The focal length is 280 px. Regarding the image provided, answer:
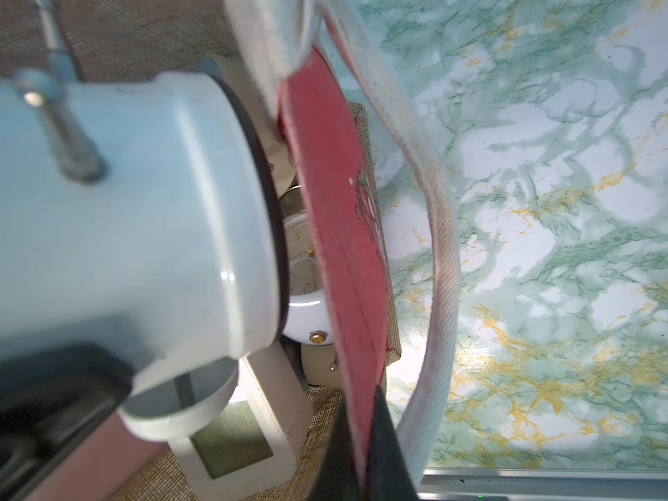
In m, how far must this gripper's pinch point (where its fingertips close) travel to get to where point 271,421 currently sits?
0.091

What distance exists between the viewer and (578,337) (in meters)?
0.258

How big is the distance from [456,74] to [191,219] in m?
0.299

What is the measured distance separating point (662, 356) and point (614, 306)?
59 millimetres

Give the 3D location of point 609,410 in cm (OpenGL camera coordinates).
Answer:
(26.2, -14.2, -25.7)

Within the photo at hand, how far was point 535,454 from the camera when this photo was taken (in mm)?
276

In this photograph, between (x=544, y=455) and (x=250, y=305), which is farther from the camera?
(x=544, y=455)

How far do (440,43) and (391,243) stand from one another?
19.0 centimetres

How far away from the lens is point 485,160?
10.48 inches

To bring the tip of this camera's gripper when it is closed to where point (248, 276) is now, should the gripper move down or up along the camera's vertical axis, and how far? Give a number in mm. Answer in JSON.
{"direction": "up", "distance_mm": 44}

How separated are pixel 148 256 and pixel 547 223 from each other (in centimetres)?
31.2

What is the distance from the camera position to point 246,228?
0.211 ft

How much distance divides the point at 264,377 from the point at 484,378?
0.231 meters

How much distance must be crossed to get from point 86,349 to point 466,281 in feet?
0.949

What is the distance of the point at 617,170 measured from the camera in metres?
0.240

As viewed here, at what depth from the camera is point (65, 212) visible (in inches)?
1.99

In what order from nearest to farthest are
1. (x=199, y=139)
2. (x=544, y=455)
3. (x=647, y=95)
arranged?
(x=199, y=139)
(x=647, y=95)
(x=544, y=455)

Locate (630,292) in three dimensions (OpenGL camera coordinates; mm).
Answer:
(271, -36, -245)

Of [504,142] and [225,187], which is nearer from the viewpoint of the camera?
[225,187]

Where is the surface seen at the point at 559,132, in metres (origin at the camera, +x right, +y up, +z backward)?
(0.208, 0.101, -0.249)

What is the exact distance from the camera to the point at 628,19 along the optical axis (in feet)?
0.758

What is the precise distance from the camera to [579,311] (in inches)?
10.09

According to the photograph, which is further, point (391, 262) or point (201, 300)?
point (391, 262)

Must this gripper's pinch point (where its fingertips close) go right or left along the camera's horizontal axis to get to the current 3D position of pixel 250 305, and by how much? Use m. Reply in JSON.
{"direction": "left", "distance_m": 0.025}

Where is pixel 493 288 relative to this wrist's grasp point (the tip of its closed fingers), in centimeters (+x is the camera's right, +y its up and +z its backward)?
(15.4, 1.5, -17.7)

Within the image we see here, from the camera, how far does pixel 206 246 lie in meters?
0.061

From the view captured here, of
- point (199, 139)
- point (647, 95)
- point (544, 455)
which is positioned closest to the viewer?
point (199, 139)
